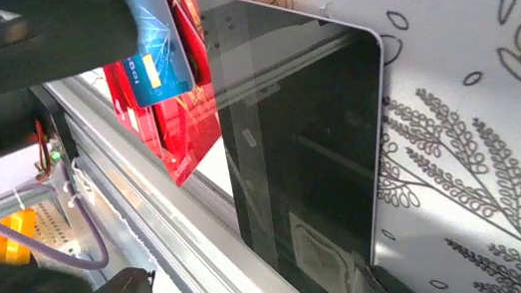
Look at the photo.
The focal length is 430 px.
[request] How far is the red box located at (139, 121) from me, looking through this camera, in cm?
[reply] 18.0
